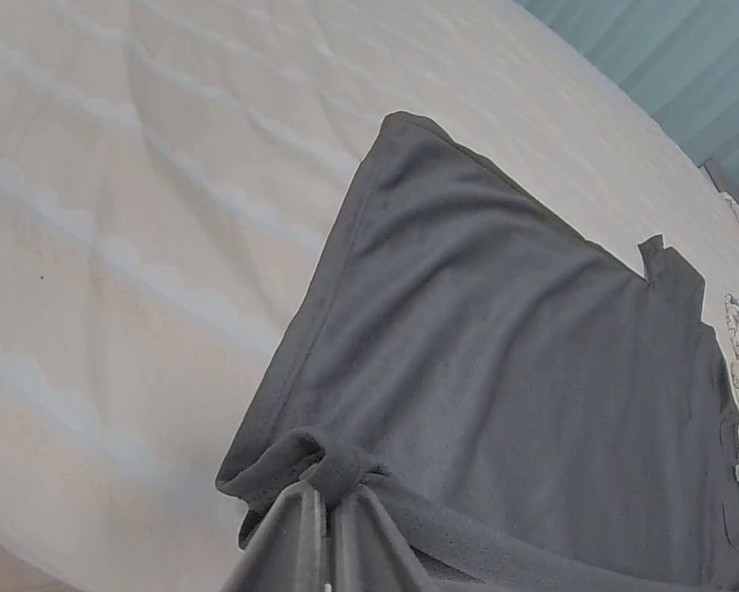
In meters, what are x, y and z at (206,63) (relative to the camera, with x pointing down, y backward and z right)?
(-0.190, -0.276, -0.129)

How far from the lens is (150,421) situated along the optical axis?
6.12 inches

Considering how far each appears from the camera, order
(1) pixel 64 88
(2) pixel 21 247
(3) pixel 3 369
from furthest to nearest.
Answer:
(1) pixel 64 88 > (2) pixel 21 247 > (3) pixel 3 369

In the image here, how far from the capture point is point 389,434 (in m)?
0.20

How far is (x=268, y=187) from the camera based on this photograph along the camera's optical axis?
245 millimetres

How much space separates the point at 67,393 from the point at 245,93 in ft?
0.81

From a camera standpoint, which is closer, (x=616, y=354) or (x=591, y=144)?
(x=616, y=354)

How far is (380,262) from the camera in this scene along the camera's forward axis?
0.826ft

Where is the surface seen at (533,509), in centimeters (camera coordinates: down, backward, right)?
(13.1, -22.1, 10.3)

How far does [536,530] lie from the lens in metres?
0.21

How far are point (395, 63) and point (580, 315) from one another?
1.080 feet

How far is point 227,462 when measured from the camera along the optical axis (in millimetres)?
162

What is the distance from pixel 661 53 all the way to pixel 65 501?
1.97 metres

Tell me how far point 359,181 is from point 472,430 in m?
0.18

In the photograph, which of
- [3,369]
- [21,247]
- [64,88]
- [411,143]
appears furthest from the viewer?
[411,143]

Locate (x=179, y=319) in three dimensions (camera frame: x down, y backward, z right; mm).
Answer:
(12, -181, -92)

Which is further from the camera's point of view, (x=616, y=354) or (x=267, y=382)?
(x=616, y=354)

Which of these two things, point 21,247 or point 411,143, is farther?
point 411,143

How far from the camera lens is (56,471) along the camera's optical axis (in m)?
0.13

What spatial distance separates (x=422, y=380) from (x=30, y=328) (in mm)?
206

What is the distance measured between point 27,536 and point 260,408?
0.12 metres

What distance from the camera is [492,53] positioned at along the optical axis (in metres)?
0.59

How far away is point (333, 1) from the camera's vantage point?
17.07 inches
